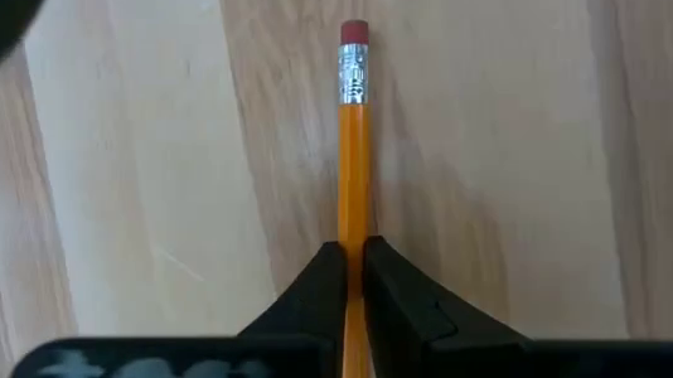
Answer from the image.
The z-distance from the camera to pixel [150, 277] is 0.141 metres.
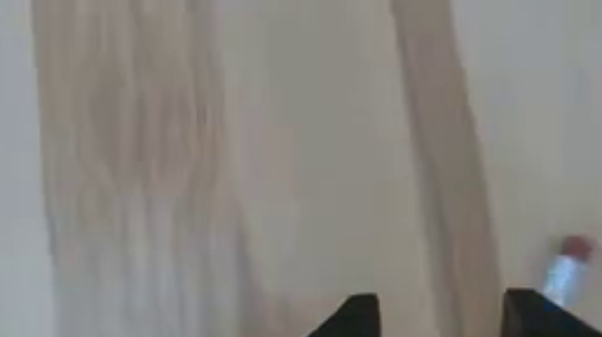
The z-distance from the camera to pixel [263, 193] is 0.187 metres.
